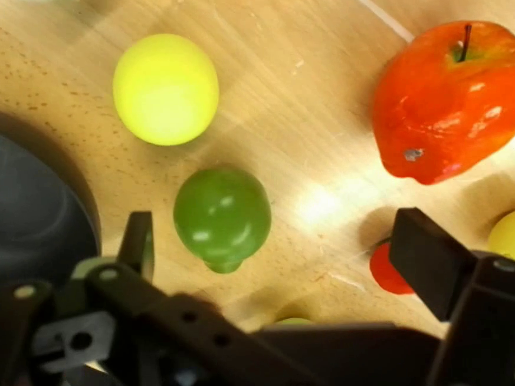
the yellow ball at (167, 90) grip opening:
2.1 in.
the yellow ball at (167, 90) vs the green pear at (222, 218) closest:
The yellow ball.
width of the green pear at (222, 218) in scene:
2.4 in.
